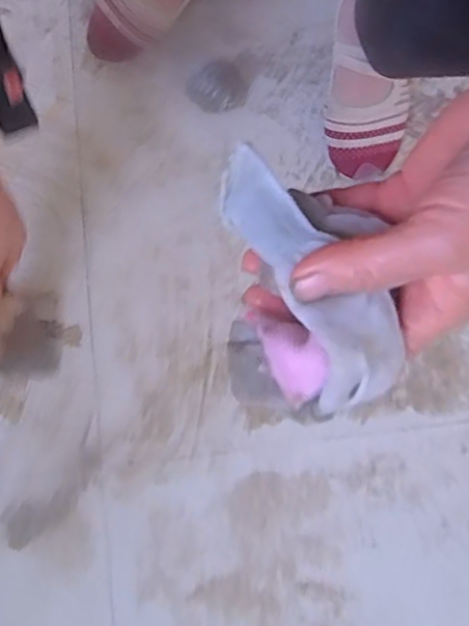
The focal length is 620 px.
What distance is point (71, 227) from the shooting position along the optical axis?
62.1 cm

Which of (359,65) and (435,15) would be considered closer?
(435,15)

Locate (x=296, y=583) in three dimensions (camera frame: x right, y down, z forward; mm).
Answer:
(51, 226, 638)

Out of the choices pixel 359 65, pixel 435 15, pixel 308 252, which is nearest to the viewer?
pixel 308 252

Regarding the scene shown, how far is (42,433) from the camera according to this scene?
0.616 m

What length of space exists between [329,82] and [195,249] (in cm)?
22.9

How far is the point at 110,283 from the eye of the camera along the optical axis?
624 mm

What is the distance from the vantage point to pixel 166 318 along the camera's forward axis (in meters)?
0.635

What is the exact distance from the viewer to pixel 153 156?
0.630 meters

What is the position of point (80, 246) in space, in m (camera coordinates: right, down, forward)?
(-0.157, -0.070, 0.621)

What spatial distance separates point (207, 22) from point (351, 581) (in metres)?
0.560

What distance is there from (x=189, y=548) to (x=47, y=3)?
0.567 metres

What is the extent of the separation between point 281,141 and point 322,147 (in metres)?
0.044

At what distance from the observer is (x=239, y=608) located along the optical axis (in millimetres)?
634

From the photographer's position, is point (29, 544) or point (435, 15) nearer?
point (435, 15)

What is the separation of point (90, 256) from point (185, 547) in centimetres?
27.6

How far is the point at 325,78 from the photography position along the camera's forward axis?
0.645 meters

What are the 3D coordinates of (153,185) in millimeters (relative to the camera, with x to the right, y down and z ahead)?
(-85, -135, 631)

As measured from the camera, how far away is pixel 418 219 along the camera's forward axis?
213mm

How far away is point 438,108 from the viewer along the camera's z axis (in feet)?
2.168

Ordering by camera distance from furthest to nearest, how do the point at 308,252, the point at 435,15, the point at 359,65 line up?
the point at 359,65 > the point at 435,15 > the point at 308,252

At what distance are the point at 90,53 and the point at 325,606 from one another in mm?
572

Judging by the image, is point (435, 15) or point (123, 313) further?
point (123, 313)
